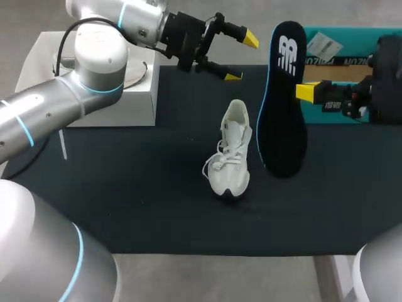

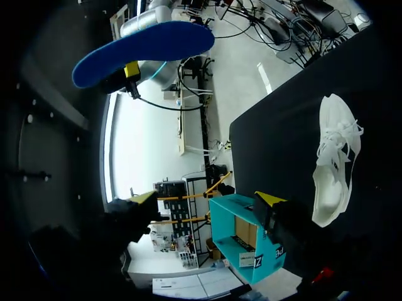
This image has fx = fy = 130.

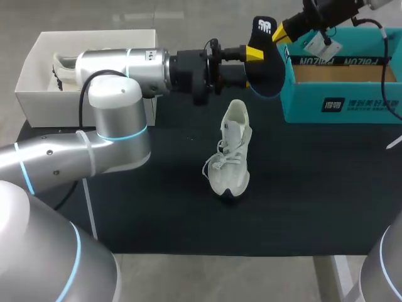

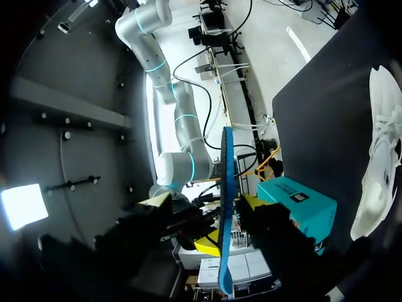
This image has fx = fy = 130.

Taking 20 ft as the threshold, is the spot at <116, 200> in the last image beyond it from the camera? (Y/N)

N.

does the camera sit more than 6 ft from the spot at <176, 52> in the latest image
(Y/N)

Y.

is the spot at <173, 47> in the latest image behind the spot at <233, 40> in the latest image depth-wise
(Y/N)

Y.

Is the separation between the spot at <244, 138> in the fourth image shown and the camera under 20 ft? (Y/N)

Y.

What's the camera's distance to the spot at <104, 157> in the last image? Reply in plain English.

7.4 ft or so.

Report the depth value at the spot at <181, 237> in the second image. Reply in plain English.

Maybe 7.7 ft.

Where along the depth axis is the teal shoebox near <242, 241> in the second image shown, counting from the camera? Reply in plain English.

Its depth is about 1.9 ft.

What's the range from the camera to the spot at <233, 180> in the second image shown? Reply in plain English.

The camera is 7.3 ft from the spot at <233, 180> in the second image shown.

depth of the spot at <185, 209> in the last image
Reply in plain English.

Around 0.8 ft.

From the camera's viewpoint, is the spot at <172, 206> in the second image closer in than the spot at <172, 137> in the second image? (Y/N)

Y.

